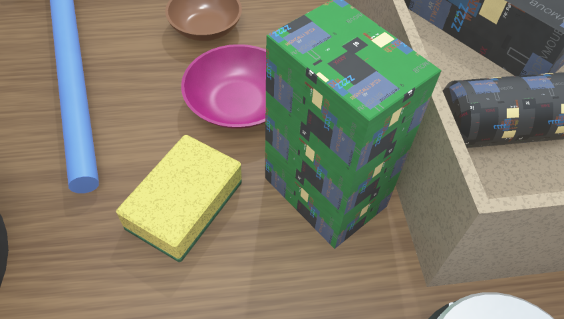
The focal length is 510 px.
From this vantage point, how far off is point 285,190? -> About 43.9 cm from the camera.
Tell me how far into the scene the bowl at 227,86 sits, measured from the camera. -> That's 52.1 cm.
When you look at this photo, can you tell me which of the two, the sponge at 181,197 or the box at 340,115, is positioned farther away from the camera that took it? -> The more distant is the sponge.
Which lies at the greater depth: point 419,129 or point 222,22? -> Point 222,22 is farther.
